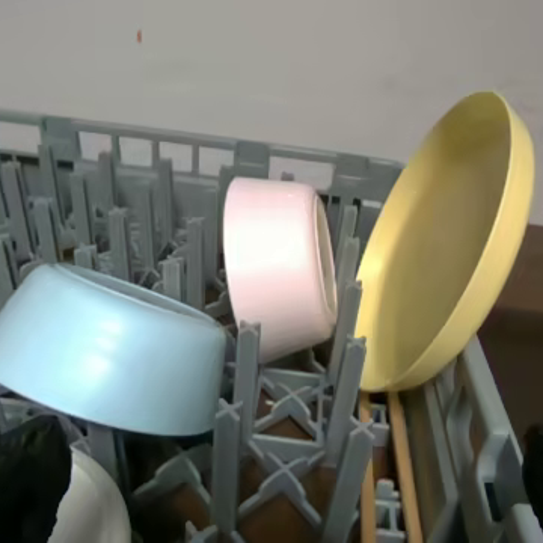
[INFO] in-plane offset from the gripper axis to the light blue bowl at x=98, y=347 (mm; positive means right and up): -75, -39
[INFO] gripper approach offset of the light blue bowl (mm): 89
